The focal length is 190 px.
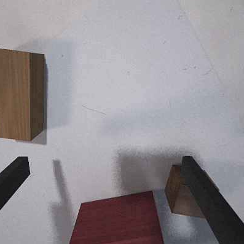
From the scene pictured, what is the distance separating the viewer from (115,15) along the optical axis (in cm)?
13.4

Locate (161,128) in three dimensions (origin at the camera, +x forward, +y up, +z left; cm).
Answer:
(16.1, -0.5, -3.4)

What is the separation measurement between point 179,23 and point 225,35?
0.119 feet

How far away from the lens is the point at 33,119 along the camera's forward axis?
14.0cm

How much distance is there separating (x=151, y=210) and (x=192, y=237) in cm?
7.9

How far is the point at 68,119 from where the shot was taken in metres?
0.16

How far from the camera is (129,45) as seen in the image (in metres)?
0.14

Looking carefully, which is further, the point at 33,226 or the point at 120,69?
the point at 33,226

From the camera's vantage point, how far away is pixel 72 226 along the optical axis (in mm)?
193

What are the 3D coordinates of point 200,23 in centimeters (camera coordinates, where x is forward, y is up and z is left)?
(13.7, 7.2, -5.8)

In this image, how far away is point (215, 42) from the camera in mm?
140

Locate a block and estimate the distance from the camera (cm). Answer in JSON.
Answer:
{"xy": [182, 195], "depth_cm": 14.7}

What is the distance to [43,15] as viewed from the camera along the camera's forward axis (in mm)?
136

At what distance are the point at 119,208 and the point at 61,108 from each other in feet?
0.33

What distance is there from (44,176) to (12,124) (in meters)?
0.06

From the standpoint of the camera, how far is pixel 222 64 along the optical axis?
0.477ft
